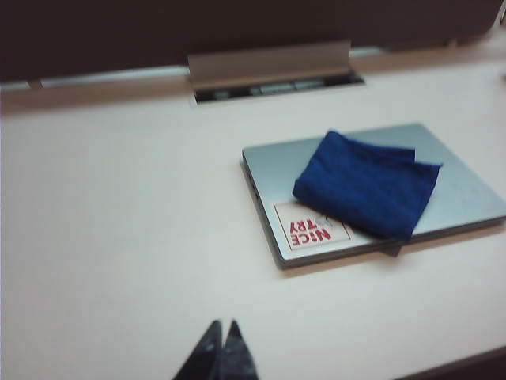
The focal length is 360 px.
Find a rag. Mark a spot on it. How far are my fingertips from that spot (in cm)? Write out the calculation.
Where the fingertips would meet: pixel (224, 335), depth ~ 9.5 cm
Rag: pixel (365, 184), depth ~ 48.7 cm
Forward = object depth - fingertip depth = 48.7 - 9.5 = 39.2 cm
Right of the fingertips ~ 15.3 cm
Down from the fingertips ~ -4.7 cm
Straight-line distance = sqrt(forward**2 + right**2 + down**2) = sqrt(39.2**2 + 15.3**2 + (-4.7)**2) = 42.3 cm
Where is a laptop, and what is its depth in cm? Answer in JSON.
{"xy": [466, 185], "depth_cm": 51.2}
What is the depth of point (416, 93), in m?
0.76
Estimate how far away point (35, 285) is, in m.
0.41
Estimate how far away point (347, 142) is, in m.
0.53
